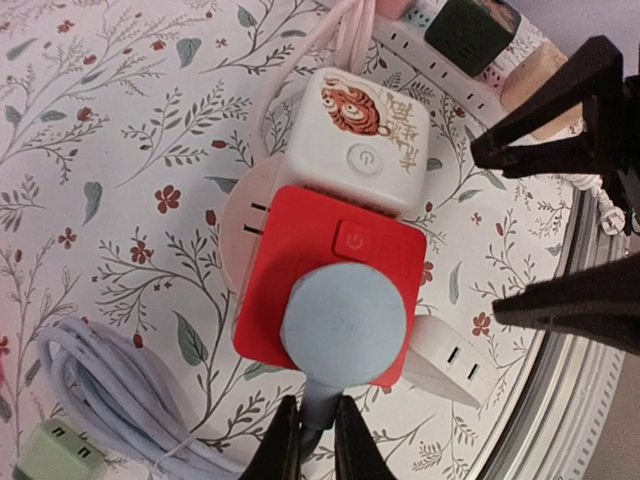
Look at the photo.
Prompt: Sweeping your gaze down the frame from its upper edge, which would you notice first, the green plug at <56, 454> or the white plug at <445, 367>?
Response: the white plug

Prompt: For a person standing where the camera is and facing the same way, which hand, left or right, is nearer to the green plug at <56, 454>?
Response: left

Prompt: Which is horizontally closer to the left edge of the image, the white plug at <445, 367> or the green plug at <56, 454>?
Response: the green plug

Prompt: Which way should a virtual pan shift the view, right or left, so that the white plug at <445, 367> drifts toward the edge?
Response: left

Prompt: Were the photo printed and hung upside down on a wall, which of the green plug at <56, 454> or the white plug at <445, 367> would be seen nearer the floor?
Response: the white plug

